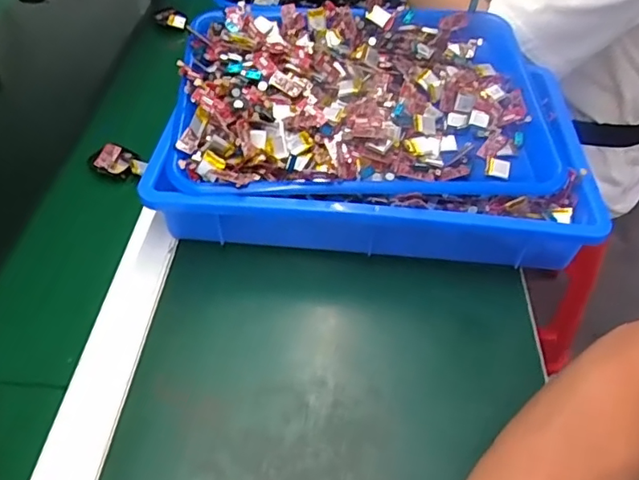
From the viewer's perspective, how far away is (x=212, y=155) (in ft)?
1.445

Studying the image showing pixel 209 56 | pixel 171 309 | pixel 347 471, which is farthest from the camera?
pixel 209 56

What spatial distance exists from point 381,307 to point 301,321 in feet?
0.217

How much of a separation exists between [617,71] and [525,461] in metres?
0.555

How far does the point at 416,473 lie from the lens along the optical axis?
13.80 inches

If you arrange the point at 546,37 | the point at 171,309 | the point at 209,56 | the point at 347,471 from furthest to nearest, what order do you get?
the point at 546,37
the point at 209,56
the point at 171,309
the point at 347,471

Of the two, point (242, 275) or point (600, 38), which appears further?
point (600, 38)

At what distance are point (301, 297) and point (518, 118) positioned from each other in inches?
10.29

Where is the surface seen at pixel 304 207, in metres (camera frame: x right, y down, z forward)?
(-0.012, -0.025, 0.423)

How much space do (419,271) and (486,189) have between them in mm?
88

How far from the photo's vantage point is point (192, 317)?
16.76 inches

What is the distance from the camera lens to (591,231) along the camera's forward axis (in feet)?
1.347

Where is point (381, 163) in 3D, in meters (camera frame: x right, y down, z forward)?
(0.053, -0.065, 0.462)

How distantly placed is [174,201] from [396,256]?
188 mm

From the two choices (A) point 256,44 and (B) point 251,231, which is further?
(A) point 256,44

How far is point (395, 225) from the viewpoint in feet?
1.393

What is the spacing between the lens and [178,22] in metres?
0.723

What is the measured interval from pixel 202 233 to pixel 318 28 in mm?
250

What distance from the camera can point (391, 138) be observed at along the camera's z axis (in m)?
0.464

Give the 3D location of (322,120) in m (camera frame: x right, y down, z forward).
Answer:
(0.003, -0.104, 0.473)

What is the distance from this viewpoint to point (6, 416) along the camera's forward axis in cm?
37.6

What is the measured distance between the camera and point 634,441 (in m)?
0.316

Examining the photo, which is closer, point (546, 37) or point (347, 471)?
point (347, 471)
